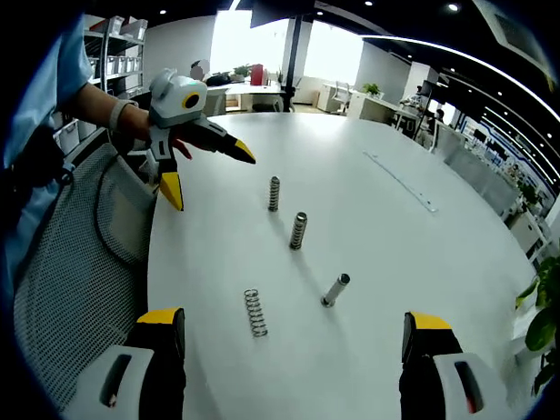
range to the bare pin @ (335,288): 179 mm
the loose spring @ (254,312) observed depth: 190 mm
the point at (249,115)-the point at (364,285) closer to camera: the point at (364,285)
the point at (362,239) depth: 285 mm
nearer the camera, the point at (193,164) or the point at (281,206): the point at (281,206)
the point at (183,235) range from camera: 260 mm
